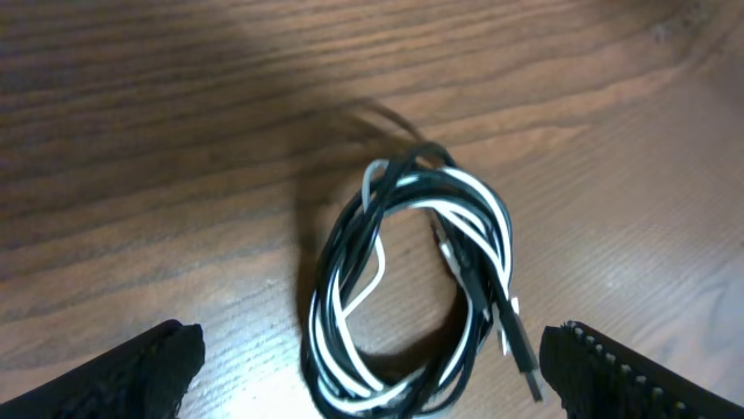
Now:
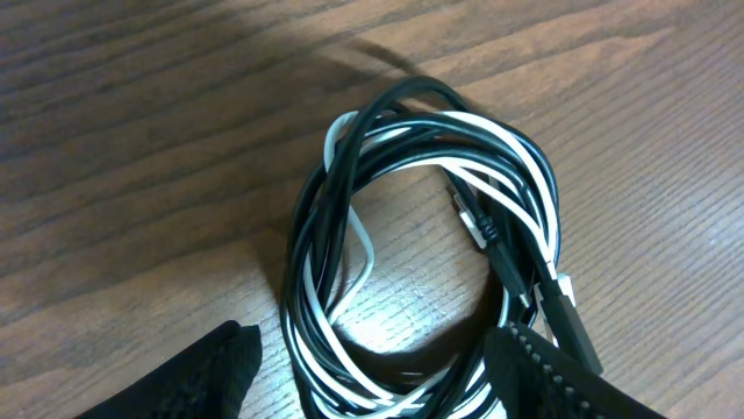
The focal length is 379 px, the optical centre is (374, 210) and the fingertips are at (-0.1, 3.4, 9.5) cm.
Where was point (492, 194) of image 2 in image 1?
[467, 232]
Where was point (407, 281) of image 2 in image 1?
[395, 296]
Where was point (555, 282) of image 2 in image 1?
[508, 302]
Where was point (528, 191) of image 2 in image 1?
[493, 232]
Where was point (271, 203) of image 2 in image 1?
[300, 223]
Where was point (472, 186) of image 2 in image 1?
[453, 225]
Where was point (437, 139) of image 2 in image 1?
[435, 188]
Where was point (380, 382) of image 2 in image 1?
[375, 375]
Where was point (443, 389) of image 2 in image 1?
[420, 384]
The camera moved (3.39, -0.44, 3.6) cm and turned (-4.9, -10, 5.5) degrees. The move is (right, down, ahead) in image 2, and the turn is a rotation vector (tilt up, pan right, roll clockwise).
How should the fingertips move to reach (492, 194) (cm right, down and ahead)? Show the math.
In image 1: (467, 232)
Lens distortion: small
Corrected for the turn = (467, 232) rotated by (4.9, 10, -5.5) degrees = (541, 187)
Disparity in x = 541 - 492 = 49 px
Pixels from centre = 541 - 374 = 167 px
Depth = (focal length · move right - pixels from centre · move ahead) / disparity = (379 · 3.39 - 167 · 3.6) / 49 = (1284.81 - 601.2) / 49 = 683.61 / 49 = 14.0 cm
Right of the camera = (x - centre x) · depth / focal length = (492 - 374) · 14.0 / 379 = 4.4 cm
Down from the camera = (y - centre y) · depth / focal length = (194 - 210) · 14.0 / 379 = -0.6 cm
Offset = (right, down, depth) - fingertips = (4.4, -0.6, 14.0) - (-0.1, 3.4, 9.5) = (4.5, -4.0, 4.5) cm
Would the fingertips close on that exact spot? no
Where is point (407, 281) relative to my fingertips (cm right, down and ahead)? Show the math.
In image 1: (395, 296)
Lens distortion: small
Corrected for the turn = (395, 296) rotated by (4.9, 10, -5.5) degrees = (469, 259)
Disparity in x = 469 - 407 = 62 px
Pixels from centre = 469 - 374 = 95 px
Depth = (focal length · move right - pixels from centre · move ahead) / disparity = (379 · 3.39 - 95 · 3.6) / 62 = (1284.81 - 342) / 62 = 942.81 / 62 = 15.2 cm
Right of the camera = (x - centre x) · depth / focal length = (407 - 374) · 15.2 / 379 = 1.3 cm
Down from the camera = (y - centre y) · depth / focal length = (281 - 210) · 15.2 / 379 = 2.8 cm
Offset = (right, down, depth) - fingertips = (1.3, 2.8, 15.2) - (-0.1, 3.4, 9.5) = (1.4, -0.6, 5.7) cm
Would the fingertips close on that exact spot? no
